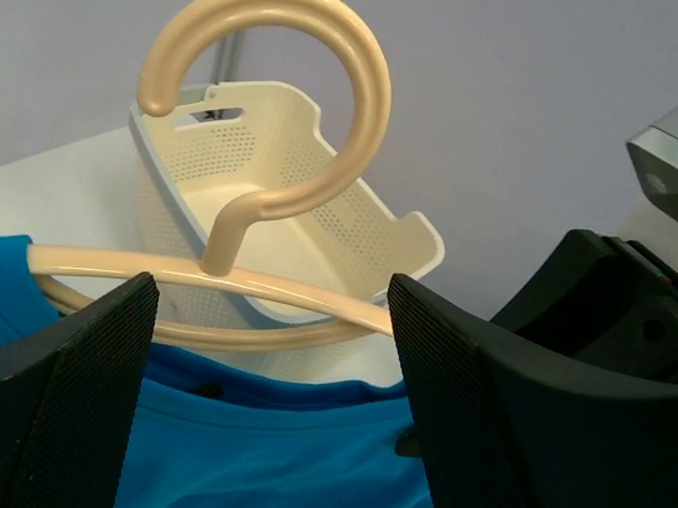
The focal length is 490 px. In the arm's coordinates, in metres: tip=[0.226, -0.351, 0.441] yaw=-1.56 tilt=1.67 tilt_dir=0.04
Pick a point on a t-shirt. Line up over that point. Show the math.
T-shirt: at (229, 442)
Where the gripper would land: (248, 351)
Error right in the picture ≈ 0.004 m
Error up in the picture ≈ -0.013 m
Picture right, in the arm's axes = (cos(yaw), sin(yaw)) = (cos(-1.56), sin(-1.56)) = (0.011, -1.000)
Picture up, in the arm's axes = (-sin(yaw), cos(yaw)) = (1.000, 0.011)
Move = error right × picture right + error up × picture up = 0.004 × (0.011, -1.000) + (-0.013) × (1.000, 0.011) = (-0.013, -0.004) m
New position = tip + move = (0.226, -0.351) + (-0.013, -0.004) = (0.213, -0.355) m
Distance to move = √((-0.013)² + (-0.004)²) = 0.014 m
Lined up to begin with (within 0.02 m)? 0.014 < 0.02, so yes
